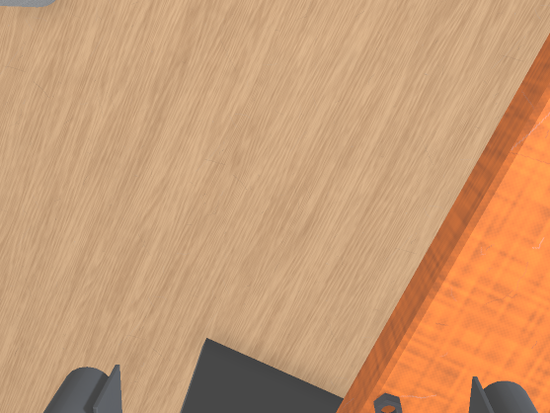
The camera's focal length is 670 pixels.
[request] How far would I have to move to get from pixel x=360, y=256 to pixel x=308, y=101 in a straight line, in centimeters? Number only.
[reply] 28.1
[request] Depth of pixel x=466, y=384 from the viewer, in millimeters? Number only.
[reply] 242
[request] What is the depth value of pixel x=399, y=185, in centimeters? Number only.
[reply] 110.5
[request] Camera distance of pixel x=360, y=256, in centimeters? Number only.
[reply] 114.3
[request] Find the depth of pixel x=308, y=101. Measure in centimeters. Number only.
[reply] 107.6
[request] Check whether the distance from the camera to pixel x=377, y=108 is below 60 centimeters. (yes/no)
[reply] no
